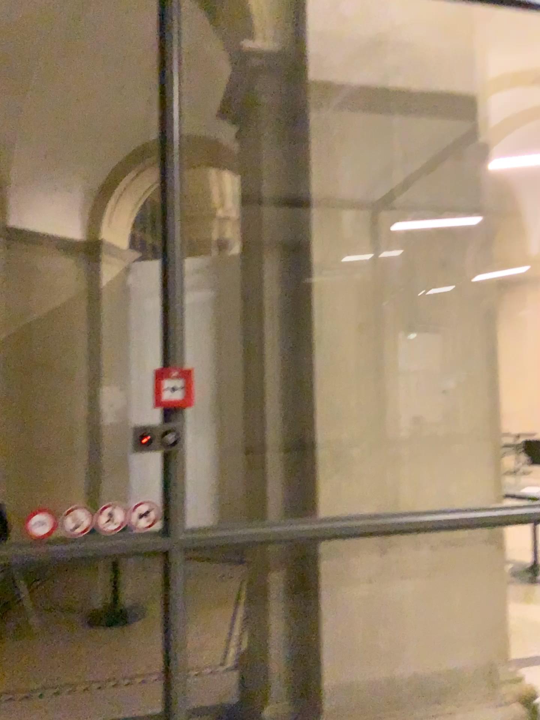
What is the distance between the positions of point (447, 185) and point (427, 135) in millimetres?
254

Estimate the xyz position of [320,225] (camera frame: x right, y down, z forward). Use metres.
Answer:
(0.23, -0.57, 2.66)

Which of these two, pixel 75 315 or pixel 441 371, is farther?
pixel 441 371

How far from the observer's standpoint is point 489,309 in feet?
9.70

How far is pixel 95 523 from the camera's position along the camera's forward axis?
1.95 meters

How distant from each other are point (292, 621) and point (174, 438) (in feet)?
4.06

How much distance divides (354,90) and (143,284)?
1.41 m

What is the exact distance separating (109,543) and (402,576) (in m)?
1.36

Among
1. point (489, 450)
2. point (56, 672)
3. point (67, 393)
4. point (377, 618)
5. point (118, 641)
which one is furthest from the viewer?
point (118, 641)

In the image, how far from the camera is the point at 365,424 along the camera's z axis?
2654 millimetres

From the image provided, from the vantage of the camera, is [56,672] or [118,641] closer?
[56,672]

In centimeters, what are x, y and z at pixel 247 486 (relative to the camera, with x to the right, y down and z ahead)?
(-10, 62, 276)

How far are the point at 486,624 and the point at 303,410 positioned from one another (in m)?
1.36

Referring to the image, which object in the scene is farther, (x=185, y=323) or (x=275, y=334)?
(x=275, y=334)

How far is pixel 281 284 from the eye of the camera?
108 inches

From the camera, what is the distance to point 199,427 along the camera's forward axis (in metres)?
2.09

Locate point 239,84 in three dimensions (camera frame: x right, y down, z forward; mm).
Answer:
(-151, -1355, 3025)

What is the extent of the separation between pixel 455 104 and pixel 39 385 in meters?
2.28

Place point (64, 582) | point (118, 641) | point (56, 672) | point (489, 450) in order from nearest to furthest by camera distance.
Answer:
point (489, 450), point (56, 672), point (118, 641), point (64, 582)

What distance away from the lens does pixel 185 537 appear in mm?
2023

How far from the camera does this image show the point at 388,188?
9.01 feet

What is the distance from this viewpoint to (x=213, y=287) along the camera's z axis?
7.07 ft

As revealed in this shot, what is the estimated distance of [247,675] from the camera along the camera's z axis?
9.54 feet
